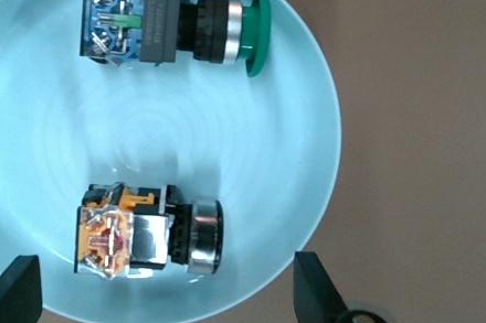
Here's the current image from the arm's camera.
A crop window starts centred on the image; to bring it closer to the orange switch at (147,230), should it slide left or right?
A) right B) left
-> B)
Cropping away the half of the image without the orange switch at (147,230), which half would be kept, right or left?
A) left B) right
-> A)
If rows were numbered upward starting from the bottom edge, which of the green switch at (171,25) or the orange switch at (147,230) would be in a lower-numbered row?
A) the orange switch B) the green switch
-> A)
